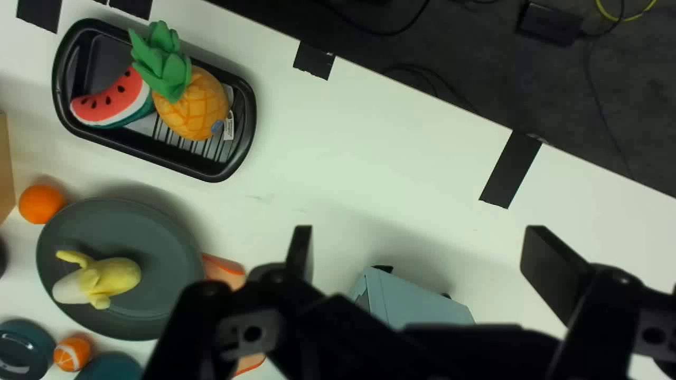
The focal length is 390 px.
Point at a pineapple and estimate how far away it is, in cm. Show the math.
Location: (195, 106)
Endpoints: (129, 29), (215, 129)
Apparent size = sqrt((215 - 129)^2 + (129 - 29)^2) = 132 px
Physical size: about 14.0 cm
Distance = focal length * physical size / apparent size = 390 * 14.0 / 132 = 41.4 cm
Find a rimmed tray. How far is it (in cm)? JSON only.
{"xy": [108, 55], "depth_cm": 50.4}
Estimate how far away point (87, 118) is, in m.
0.489
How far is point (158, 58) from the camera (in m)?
0.386
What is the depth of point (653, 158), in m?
1.382
